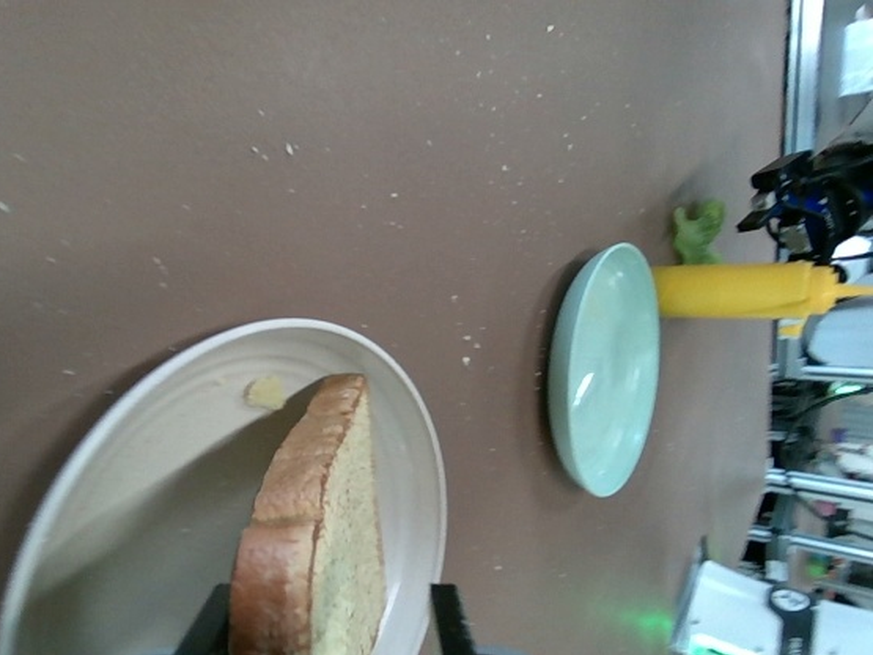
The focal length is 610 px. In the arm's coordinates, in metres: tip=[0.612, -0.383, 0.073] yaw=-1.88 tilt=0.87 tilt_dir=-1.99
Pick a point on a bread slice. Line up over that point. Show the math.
Bread slice: at (315, 584)
Going straight down, the gripper lands at: (335, 614)
Offset right in the image ≈ -0.019 m
Offset up in the image ≈ 0.021 m
Image right, in the arm's axes = (cos(yaw), sin(yaw)) = (cos(-1.88), sin(-1.88)) = (-0.304, -0.953)
Image up, in the arm's axes = (-sin(yaw), cos(yaw)) = (0.953, -0.304)
Move = offset right * image right + offset up * image up = -0.019 * (-0.304, -0.953) + 0.021 * (0.953, -0.304) = (0.026, 0.012) m
Target = tip + move = (0.612, -0.383) + (0.026, 0.012) = (0.638, -0.371) m
Distance to move = sqrt(0.026^2 + 0.012^2) = 0.029 m
Already lined up (within 0.02 m)? 0.029 >= 0.02, so no
